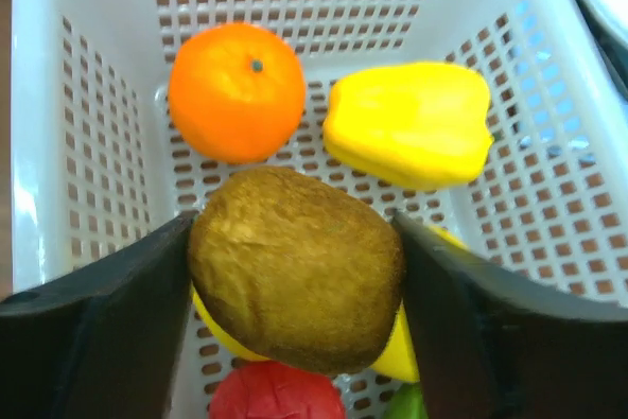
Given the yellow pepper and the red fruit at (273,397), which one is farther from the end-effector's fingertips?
yellow pepper
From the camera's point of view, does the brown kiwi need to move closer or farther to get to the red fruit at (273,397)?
farther
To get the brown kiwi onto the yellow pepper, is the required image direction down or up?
up
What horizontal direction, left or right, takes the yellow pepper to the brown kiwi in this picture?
left
